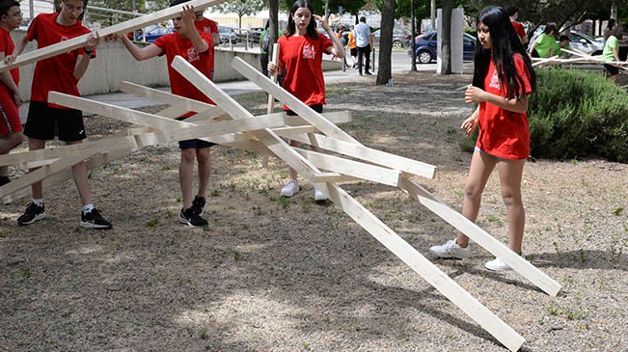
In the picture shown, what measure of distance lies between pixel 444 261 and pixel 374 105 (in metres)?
9.33

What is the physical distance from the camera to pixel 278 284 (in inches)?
180

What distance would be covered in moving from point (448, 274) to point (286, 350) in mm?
1506

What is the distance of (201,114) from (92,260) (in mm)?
1234

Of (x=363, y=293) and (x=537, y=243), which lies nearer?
(x=363, y=293)

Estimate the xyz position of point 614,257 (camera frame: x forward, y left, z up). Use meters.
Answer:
(5.08, -2.02, -0.55)

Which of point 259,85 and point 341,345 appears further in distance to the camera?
point 259,85

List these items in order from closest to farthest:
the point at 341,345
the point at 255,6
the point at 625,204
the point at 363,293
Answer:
the point at 341,345
the point at 363,293
the point at 625,204
the point at 255,6

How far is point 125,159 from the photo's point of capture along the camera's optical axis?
851 cm

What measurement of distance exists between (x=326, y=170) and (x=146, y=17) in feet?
4.58

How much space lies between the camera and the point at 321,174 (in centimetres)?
411

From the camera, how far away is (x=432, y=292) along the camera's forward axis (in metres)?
4.47

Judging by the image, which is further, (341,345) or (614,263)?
(614,263)

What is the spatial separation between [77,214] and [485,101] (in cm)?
344

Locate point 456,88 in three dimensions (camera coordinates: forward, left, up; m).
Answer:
(18.47, -3.54, 2.18)

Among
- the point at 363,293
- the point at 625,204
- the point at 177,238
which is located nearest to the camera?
the point at 363,293

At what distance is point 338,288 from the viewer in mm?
4494

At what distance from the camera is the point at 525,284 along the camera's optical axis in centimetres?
458

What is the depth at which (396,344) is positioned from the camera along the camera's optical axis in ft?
12.2

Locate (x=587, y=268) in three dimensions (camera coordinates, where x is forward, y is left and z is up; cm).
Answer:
(489, -178, -60)

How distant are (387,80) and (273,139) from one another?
1572 centimetres

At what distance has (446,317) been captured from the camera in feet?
13.4

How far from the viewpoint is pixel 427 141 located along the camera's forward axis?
32.1 ft
